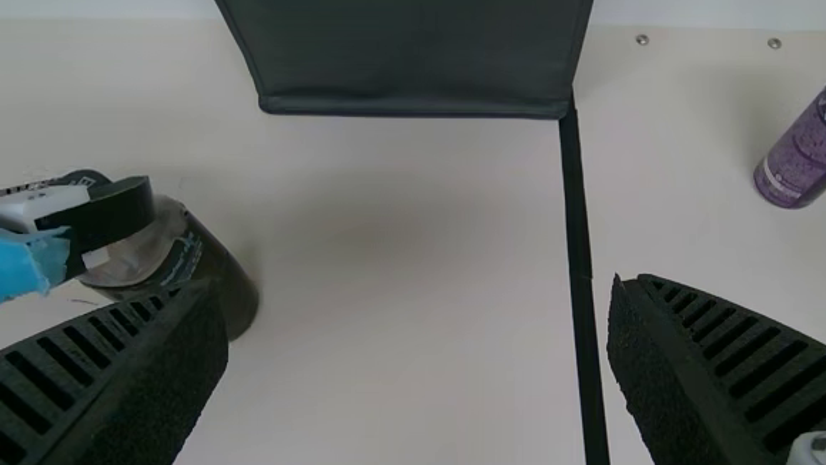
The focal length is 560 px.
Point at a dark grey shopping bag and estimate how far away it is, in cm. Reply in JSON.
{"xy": [401, 14], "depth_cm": 43.2}
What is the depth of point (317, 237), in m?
0.479
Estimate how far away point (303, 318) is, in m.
0.448
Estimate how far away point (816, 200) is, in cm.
50.5
